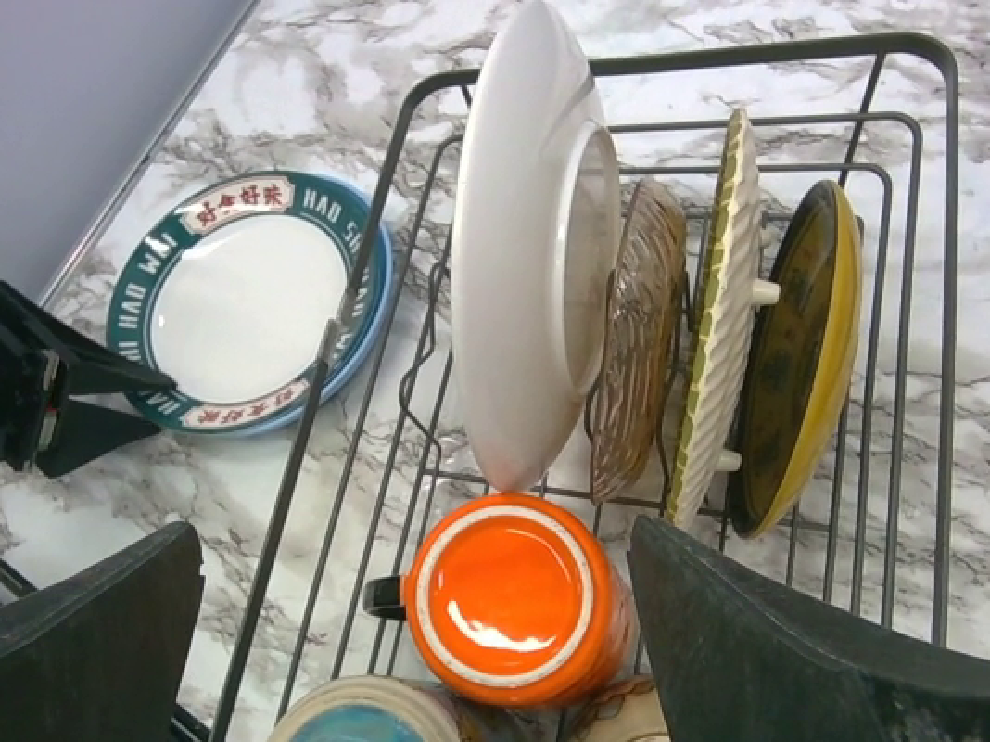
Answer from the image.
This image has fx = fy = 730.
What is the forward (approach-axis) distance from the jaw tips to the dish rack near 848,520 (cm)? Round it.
That'd be 11 cm.
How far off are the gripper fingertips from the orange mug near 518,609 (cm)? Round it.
14 cm.
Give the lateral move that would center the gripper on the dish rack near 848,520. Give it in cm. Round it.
For the dish rack near 848,520: 20 cm to the right.
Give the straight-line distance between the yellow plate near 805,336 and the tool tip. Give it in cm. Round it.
About 18 cm from the yellow plate near 805,336.
